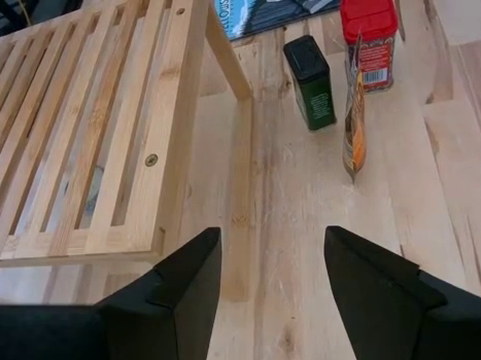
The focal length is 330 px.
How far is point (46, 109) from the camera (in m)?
0.28
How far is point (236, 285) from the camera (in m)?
0.34
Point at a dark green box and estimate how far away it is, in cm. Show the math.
Location: (309, 67)
Edge pixels: (300, 37), (324, 126)
Size in the image = √((324 − 300)² + (126 − 37)²) = 92 px
True size ≈ 9.8 cm
Depth = focal length × true size / size in the image = 330 × 9.8 / 92 = 35.2 cm
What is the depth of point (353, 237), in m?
0.10
